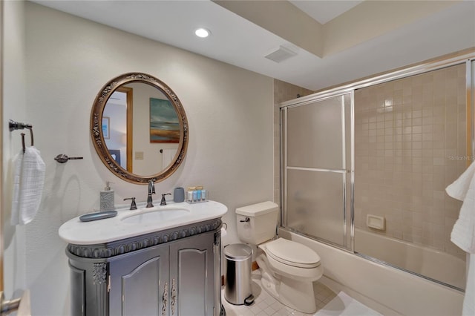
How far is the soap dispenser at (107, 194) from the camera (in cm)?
135.3
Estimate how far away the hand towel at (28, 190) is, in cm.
92.4
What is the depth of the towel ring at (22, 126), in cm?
89.1
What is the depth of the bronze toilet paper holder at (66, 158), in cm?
126.9
